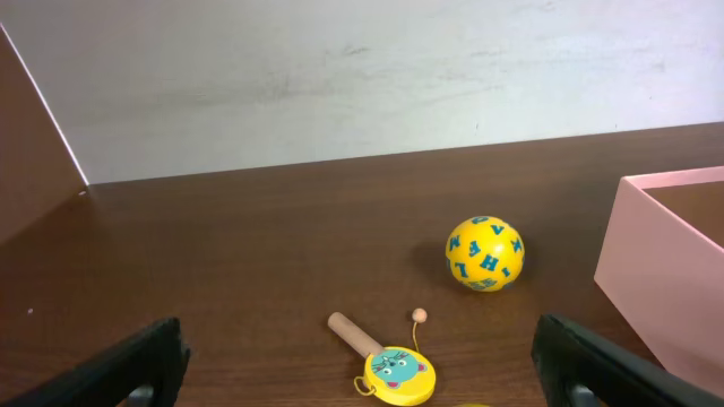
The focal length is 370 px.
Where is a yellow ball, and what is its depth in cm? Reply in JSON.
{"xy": [483, 250], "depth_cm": 31.4}
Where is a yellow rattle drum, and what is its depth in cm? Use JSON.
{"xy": [398, 379], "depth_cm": 25.2}
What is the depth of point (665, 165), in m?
0.49
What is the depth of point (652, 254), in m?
0.25
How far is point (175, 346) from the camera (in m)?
0.09
